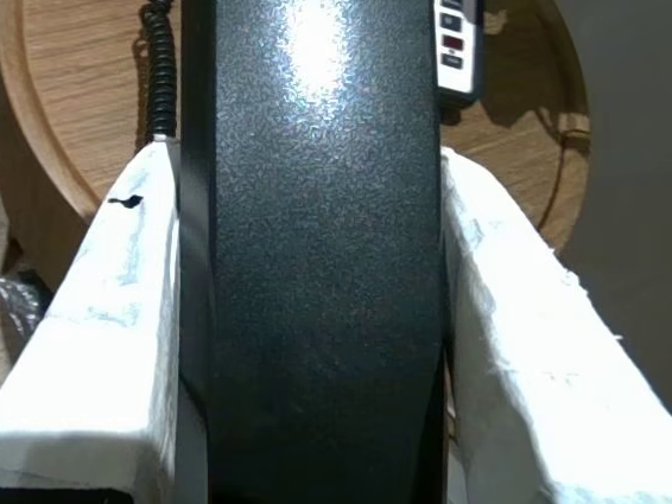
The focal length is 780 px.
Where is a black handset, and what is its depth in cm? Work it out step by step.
Position in the image: (315, 125)
Edges: (182, 190), (439, 176)
Apparent span = √((439 − 182)² + (190 − 176)²) = 257 px
Physical span ≈ 3.2 cm
Distance = focal length × physical span ÷ apparent span = 780 × 3.2 ÷ 257 = 9.7 cm
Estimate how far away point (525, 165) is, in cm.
51.6
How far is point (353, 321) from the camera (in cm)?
9.2
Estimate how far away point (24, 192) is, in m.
0.462
